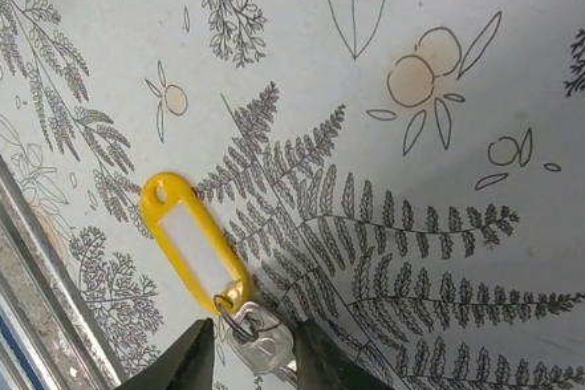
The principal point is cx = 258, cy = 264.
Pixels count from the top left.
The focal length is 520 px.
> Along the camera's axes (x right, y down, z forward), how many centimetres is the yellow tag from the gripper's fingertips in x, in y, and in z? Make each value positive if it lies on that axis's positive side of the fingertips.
(-2.2, -2.8, 1.2)
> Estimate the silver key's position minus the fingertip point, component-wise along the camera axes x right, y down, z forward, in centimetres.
(0.3, 0.6, 1.1)
